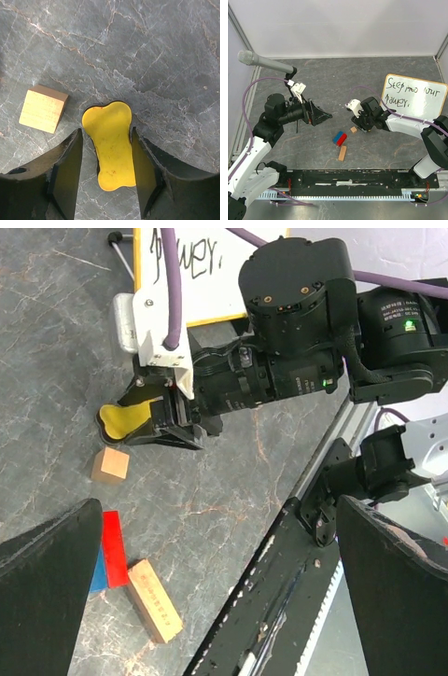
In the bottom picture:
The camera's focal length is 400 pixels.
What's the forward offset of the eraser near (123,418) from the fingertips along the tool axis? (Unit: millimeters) 203 millimetres ahead.
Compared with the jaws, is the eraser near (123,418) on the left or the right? Left for the eraser near (123,418).
